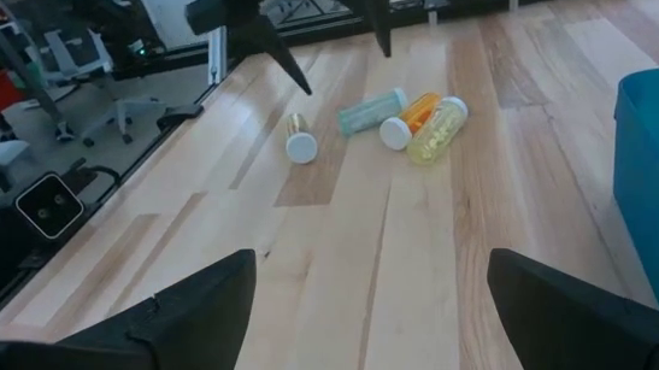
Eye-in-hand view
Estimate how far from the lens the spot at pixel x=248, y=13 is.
around 288 millimetres
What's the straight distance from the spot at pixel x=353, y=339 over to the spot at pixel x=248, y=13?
around 233 millimetres
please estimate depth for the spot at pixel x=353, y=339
around 197 millimetres
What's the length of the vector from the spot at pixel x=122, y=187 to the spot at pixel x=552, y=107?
around 406 millimetres
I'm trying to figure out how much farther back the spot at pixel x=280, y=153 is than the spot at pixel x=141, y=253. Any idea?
around 71 millimetres
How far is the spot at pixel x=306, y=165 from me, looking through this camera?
around 341 millimetres
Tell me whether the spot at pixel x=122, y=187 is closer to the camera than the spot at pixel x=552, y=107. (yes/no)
no
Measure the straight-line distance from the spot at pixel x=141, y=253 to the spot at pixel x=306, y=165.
around 149 millimetres
